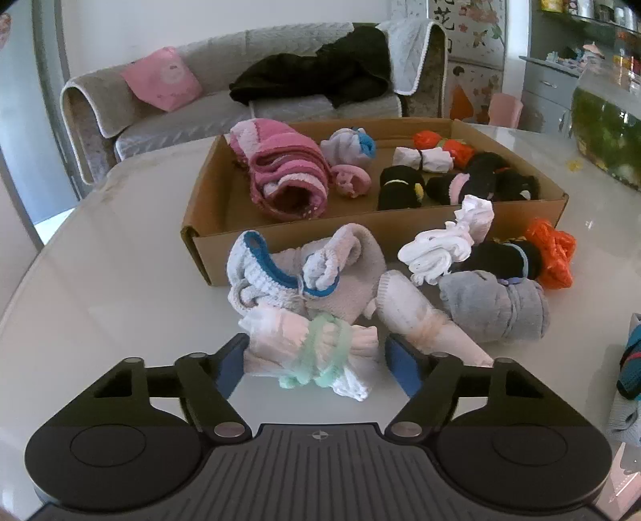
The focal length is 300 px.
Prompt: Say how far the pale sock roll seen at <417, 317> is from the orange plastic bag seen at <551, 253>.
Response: Just about 12.8 cm.

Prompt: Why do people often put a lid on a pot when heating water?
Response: A lid keeps heat and steam in, so the water boils sooner.

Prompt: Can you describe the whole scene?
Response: A black gripper reaches over a shiny pale table where rolled-up fabric bundles lie in and around a shallow cardboard box. The bundles are pink, white, grey and black, and some bright orange plastic is among them. Behind the table is a grey sofa with a cushion and a dark garment on it.

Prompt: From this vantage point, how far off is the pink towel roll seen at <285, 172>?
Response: I'd estimate 22.3 cm.

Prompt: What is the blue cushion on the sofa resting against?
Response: The cushion on the sofa is pink, not blue, and it rests against the sofa's back.

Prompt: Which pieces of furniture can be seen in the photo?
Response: A sofa, a table, a chair and a cabinet

